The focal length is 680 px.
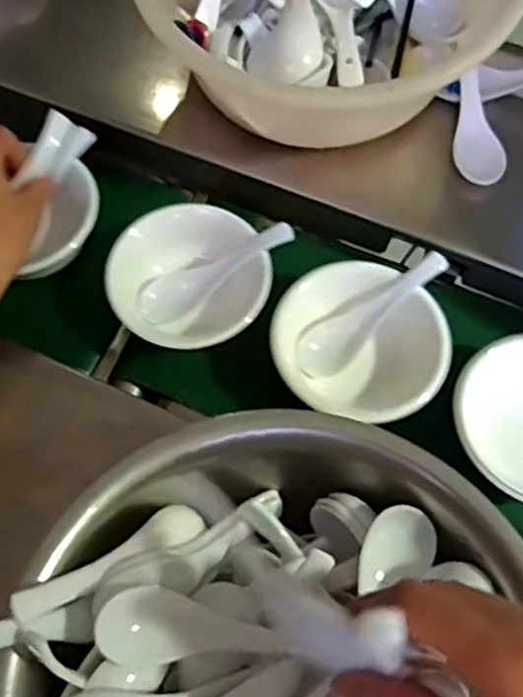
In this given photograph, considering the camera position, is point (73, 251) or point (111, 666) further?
point (73, 251)

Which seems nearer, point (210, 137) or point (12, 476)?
point (12, 476)

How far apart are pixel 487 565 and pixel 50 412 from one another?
0.294 meters

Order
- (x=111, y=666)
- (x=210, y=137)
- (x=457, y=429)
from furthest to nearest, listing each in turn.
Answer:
(x=210, y=137), (x=457, y=429), (x=111, y=666)

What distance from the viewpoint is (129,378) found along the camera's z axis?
1.598ft

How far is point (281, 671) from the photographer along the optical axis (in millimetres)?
293

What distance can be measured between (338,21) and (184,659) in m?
0.444

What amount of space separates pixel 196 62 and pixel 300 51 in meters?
0.075

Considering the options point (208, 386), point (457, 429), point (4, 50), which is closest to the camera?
point (457, 429)

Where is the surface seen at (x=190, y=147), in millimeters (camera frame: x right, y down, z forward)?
(-57, -157, 541)

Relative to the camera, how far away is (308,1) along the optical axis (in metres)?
0.515

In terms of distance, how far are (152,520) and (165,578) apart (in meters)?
0.036

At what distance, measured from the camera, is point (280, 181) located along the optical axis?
1.812ft

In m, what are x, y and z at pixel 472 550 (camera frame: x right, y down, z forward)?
(0.102, 0.098, 0.329)

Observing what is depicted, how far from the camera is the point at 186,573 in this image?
0.324 metres

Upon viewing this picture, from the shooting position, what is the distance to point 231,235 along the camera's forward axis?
48.2cm

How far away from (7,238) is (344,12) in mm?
303

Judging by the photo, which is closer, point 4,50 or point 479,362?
point 479,362

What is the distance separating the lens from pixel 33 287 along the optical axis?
1.683 ft

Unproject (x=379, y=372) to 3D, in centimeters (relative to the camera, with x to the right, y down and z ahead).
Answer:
(8.2, 1.7, 47.8)

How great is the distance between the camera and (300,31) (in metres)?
0.505

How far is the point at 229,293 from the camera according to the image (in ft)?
1.607

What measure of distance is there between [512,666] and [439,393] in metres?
0.246
